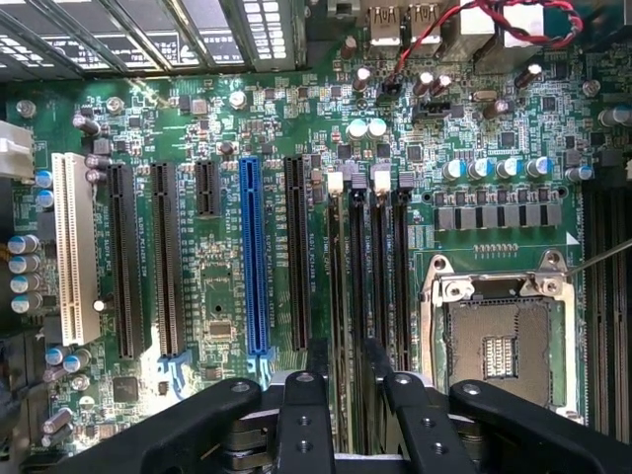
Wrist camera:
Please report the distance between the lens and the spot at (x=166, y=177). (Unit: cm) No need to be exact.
18 cm
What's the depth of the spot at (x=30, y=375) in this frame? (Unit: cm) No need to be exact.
18 cm
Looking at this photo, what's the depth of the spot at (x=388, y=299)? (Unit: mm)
189 mm
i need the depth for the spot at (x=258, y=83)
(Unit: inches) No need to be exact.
7 in
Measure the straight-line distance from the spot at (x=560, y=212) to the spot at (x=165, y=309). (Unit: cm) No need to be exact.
19 cm
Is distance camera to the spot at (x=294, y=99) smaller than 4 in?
no
